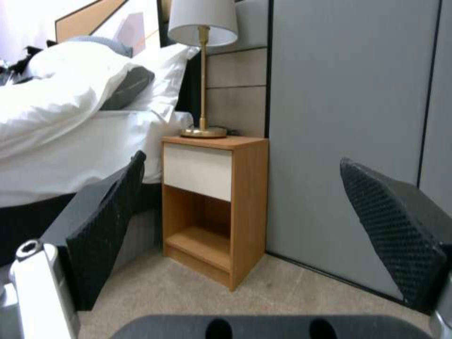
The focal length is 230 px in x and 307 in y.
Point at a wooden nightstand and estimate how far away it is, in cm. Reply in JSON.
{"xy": [214, 177], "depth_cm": 84.5}
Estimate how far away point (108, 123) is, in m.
0.82
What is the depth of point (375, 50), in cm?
77.7
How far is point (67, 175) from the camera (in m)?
0.72
